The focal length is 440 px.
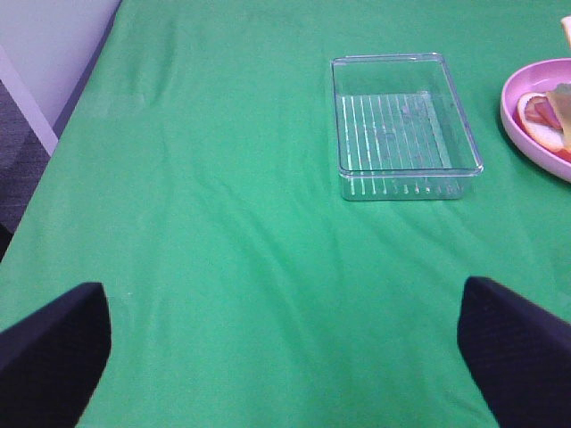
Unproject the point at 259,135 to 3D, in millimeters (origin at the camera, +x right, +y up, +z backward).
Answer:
(-29, 70, -523)

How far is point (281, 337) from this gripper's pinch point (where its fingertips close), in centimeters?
25.9

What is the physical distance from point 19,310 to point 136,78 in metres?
0.342

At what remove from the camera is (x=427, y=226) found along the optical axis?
43.0 cm

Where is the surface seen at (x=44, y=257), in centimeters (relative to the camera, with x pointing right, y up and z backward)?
(-23.0, -6.0, -42.7)

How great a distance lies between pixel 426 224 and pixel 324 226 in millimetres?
100

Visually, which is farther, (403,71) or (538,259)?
(403,71)

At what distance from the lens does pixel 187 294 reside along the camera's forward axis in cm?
39.4

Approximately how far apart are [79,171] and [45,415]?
0.451m

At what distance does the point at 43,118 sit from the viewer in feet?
1.939

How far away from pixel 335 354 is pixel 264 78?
1.249 feet

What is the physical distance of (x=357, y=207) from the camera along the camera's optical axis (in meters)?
0.448

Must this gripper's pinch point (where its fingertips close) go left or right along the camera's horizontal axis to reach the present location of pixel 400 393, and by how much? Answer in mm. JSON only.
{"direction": "right", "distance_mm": 88}

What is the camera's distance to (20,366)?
0.082 meters

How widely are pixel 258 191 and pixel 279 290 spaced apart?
119 millimetres

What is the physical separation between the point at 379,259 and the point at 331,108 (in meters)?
0.222

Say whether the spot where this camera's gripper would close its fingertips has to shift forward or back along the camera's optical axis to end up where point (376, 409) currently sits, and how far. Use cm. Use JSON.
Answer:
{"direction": "forward", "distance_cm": 20.7}

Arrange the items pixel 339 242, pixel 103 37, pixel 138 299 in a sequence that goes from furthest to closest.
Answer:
pixel 103 37 → pixel 339 242 → pixel 138 299

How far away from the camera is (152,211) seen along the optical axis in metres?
0.456

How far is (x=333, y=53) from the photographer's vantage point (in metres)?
0.626

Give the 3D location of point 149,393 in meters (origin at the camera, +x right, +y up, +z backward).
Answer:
(-0.104, -0.154, -0.343)

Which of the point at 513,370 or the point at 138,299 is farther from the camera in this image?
the point at 138,299

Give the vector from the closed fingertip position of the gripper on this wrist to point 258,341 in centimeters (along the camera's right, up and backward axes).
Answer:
(-2.1, -9.0, -24.2)

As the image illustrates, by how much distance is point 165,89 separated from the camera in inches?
23.20

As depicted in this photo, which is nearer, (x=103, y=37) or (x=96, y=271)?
(x=96, y=271)

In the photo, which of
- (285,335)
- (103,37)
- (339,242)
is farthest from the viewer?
(103,37)

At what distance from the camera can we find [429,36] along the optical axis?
644mm
